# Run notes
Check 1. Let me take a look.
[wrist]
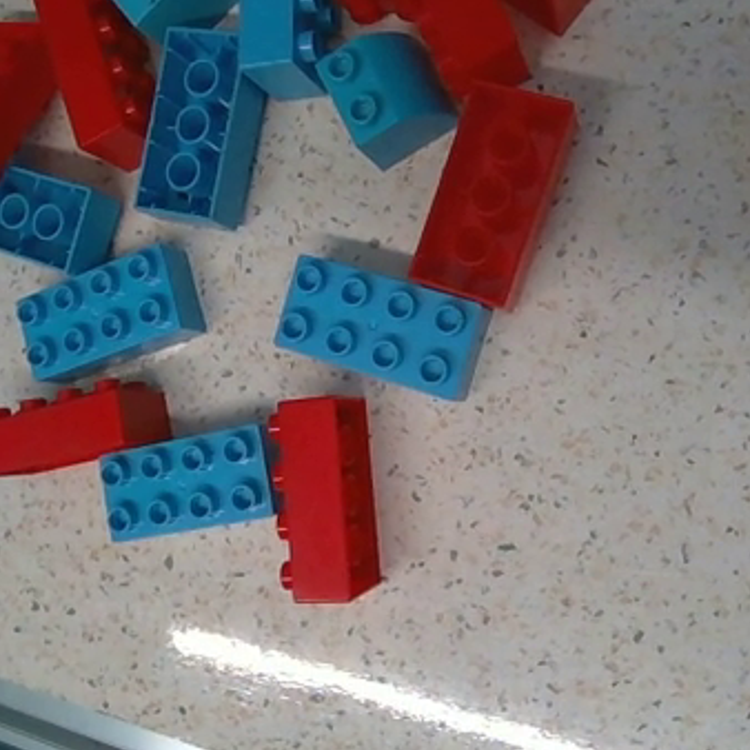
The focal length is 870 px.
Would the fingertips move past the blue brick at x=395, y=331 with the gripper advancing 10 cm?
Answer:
No
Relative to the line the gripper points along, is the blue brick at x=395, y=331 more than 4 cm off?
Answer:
No
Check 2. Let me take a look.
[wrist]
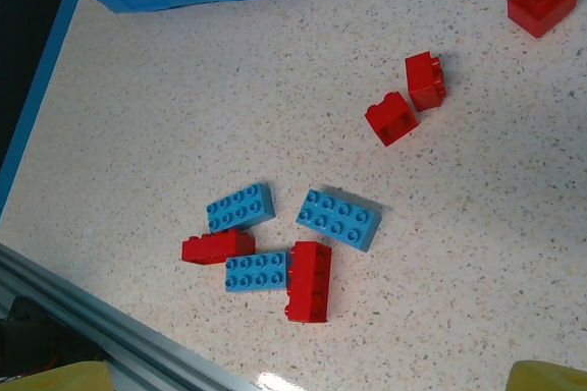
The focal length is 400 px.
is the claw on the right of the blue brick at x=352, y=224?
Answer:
No
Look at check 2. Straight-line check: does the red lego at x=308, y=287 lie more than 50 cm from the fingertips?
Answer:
No
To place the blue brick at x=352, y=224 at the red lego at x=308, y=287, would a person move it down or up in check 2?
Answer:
Down
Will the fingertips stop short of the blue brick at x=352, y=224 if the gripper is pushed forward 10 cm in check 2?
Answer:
Yes
